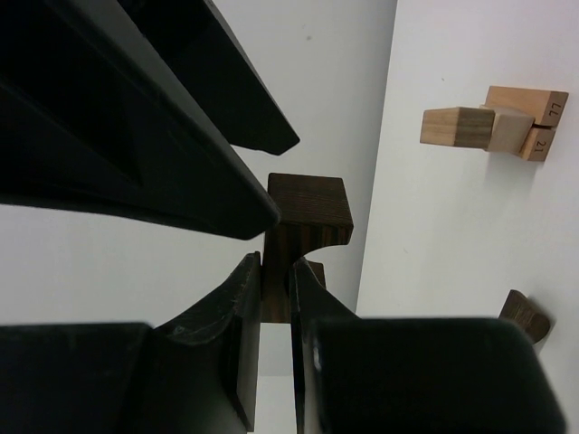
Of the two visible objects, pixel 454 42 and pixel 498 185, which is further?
pixel 454 42

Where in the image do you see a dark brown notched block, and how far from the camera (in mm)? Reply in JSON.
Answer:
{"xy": [308, 212], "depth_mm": 122}

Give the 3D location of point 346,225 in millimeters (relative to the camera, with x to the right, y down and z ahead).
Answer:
(18, 3, 121)

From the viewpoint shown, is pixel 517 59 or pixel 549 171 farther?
pixel 517 59

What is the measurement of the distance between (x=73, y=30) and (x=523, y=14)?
36.3 cm

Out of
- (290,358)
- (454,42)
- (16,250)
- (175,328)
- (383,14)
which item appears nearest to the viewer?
(175,328)

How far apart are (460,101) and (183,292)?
645 millimetres

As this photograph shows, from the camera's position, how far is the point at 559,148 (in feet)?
0.853

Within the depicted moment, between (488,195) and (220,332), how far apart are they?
0.341m

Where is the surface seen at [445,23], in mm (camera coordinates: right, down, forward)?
(186, -236, 428)

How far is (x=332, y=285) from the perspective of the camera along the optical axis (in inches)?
31.55

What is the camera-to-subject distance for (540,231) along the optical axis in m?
0.274

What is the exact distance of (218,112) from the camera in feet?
0.530

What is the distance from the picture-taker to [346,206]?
0.128m

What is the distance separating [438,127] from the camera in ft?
0.964

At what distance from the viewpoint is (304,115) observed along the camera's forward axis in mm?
687

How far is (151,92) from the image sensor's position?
73 mm

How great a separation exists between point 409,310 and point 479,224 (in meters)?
0.198
